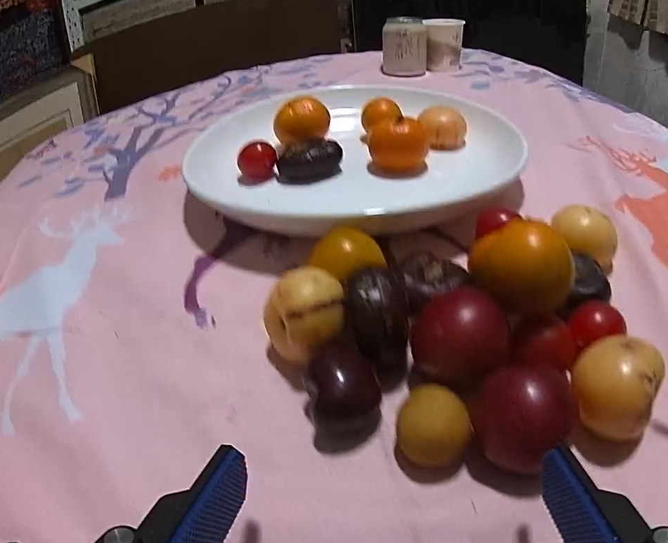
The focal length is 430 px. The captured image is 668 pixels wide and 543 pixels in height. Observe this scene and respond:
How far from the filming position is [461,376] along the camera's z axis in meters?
0.145

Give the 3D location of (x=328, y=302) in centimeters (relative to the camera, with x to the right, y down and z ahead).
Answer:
(-0.2, 1.2, 16.8)

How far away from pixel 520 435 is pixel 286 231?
0.535 feet

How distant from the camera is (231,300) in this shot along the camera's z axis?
22.9 centimetres

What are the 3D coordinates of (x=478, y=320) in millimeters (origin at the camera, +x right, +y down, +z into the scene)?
(52, 17, 148)

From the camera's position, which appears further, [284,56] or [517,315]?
[284,56]

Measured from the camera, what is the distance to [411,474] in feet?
0.457

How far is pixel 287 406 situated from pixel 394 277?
0.069m

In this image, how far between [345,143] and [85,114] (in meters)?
1.216

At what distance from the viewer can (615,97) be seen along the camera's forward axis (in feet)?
4.731

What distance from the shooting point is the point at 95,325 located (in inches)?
8.78

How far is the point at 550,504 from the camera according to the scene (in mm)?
89

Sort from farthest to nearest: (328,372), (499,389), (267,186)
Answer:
(267,186)
(328,372)
(499,389)

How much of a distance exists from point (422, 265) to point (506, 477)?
0.354 feet

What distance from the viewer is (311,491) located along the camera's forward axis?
0.454 ft

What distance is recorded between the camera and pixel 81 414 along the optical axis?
0.174 metres

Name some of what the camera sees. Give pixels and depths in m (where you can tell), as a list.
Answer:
- worktop [120,438]: 0.162 m
- white plate [469,186]

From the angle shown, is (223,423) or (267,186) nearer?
(223,423)
